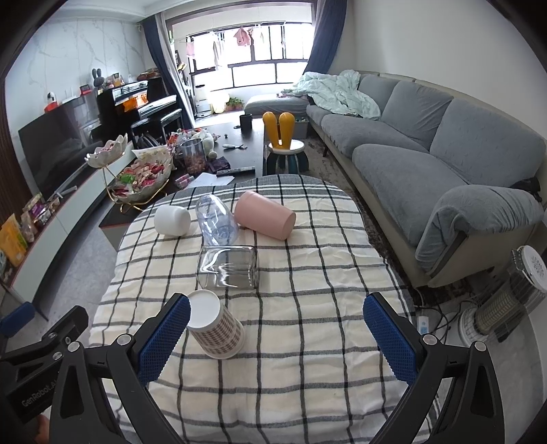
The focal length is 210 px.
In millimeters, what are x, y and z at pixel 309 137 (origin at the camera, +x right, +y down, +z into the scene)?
(382, -1142, 2249)

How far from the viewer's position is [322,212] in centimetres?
46.8

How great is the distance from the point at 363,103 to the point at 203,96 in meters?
3.64

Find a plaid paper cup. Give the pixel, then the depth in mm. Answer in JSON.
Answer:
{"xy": [216, 329], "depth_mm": 216}

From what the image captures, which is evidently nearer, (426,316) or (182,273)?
(182,273)

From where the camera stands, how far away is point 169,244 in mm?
421

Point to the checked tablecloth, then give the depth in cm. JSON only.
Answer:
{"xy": [307, 273], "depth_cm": 35.6}

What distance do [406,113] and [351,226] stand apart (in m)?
1.48

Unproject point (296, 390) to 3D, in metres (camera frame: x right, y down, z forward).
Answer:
(0.026, 0.202, 0.218)

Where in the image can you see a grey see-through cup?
(228, 268)

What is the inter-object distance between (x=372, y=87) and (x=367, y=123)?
84.7 centimetres

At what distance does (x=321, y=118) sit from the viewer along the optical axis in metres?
1.61

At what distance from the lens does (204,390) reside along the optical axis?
0.22 metres

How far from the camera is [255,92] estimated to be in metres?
3.82

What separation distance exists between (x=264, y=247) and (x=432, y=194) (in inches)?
27.15

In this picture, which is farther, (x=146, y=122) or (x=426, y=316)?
(x=146, y=122)

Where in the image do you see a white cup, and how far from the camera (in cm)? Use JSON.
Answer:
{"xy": [171, 220], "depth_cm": 40.3}

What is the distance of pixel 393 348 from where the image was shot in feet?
0.23

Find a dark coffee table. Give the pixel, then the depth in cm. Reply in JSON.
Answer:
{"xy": [239, 150], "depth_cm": 101.4}

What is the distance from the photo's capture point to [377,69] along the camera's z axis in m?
1.81

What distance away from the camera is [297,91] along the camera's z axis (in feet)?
6.98

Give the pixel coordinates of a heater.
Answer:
(505, 307)

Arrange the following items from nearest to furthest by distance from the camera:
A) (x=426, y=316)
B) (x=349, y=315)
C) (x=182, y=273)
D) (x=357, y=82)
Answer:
1. (x=349, y=315)
2. (x=182, y=273)
3. (x=426, y=316)
4. (x=357, y=82)
